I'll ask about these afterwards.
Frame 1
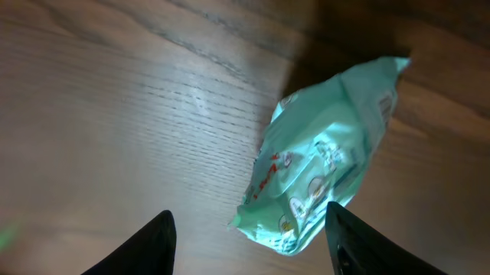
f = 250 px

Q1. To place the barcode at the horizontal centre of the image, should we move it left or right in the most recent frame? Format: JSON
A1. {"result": "left"}

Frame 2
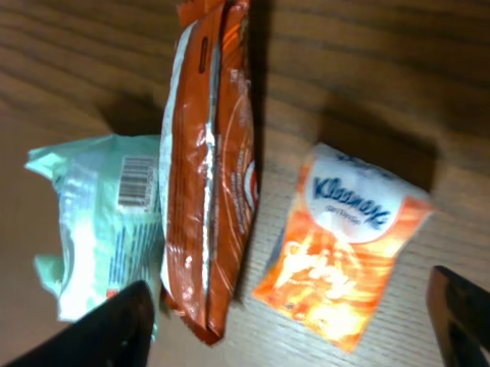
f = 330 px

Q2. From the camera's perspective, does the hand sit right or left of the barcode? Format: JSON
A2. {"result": "right"}

